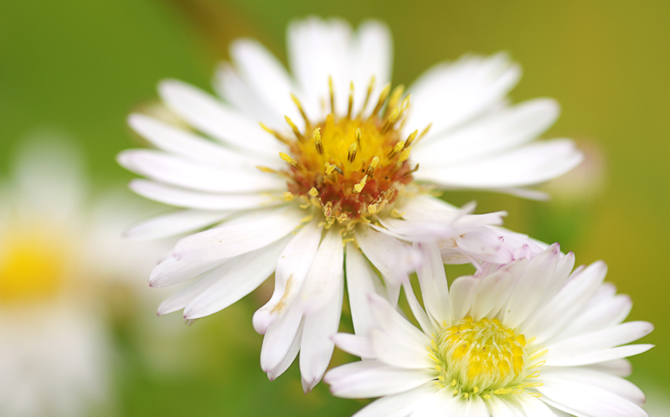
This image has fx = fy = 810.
How far back from the lens is the orange-brown disc floret?
=> 3.4 cm
How long do you think the white daisy flower at (x=330, y=176) is?
=> 1.9 cm
From where this photo was taken, how far away is the white daisy flower at (x=330, y=176)?
=> 3.3 cm
